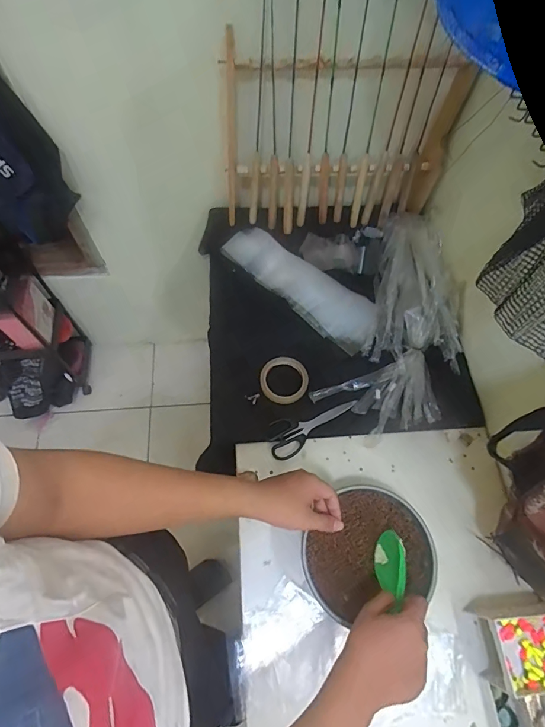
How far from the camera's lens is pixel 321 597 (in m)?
0.566

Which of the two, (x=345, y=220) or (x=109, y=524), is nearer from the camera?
(x=109, y=524)

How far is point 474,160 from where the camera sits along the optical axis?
87.1cm

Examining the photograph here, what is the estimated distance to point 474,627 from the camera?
632 millimetres

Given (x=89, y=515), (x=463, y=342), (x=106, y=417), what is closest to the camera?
(x=89, y=515)

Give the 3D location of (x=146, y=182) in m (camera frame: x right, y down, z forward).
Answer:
(-0.327, -0.469, 1.019)

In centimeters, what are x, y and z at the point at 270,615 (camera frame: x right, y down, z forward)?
(-0.3, 40.3, 62.9)

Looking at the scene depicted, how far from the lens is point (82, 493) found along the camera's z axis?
1.325ft

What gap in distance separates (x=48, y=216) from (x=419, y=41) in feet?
2.680

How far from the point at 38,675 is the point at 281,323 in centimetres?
68.5

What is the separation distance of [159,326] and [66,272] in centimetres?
38.1

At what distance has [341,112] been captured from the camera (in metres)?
0.790

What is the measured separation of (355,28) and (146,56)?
369 mm

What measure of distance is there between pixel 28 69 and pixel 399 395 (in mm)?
856

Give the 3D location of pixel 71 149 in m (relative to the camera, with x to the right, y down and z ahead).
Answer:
(-0.443, -0.471, 0.864)

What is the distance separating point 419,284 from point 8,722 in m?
0.850

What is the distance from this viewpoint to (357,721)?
0.403 metres

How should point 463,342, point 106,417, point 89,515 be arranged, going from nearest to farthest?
1. point 89,515
2. point 463,342
3. point 106,417

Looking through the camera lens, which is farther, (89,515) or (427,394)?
(427,394)

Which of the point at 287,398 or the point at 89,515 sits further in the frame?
the point at 287,398

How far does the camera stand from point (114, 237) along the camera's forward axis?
116.8 centimetres

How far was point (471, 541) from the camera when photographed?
2.276ft

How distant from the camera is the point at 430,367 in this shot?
799mm
